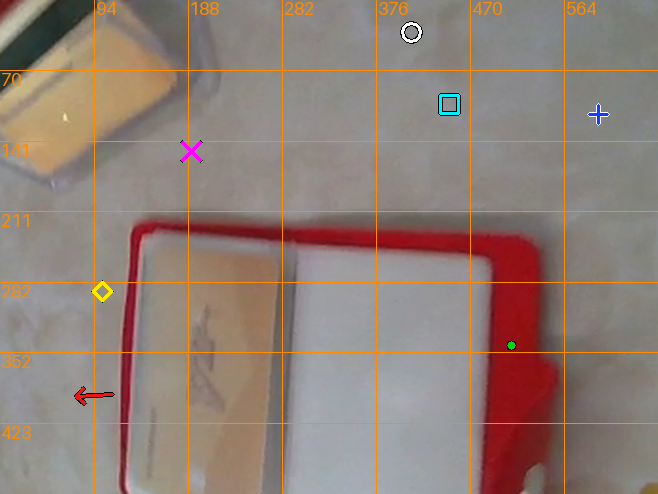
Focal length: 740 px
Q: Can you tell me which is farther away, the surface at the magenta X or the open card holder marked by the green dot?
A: surface at the magenta X
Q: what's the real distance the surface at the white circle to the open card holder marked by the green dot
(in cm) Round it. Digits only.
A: 9
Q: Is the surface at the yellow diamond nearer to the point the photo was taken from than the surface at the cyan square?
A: No
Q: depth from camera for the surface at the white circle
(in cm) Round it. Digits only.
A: 22
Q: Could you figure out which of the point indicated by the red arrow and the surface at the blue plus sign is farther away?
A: point indicated by the red arrow
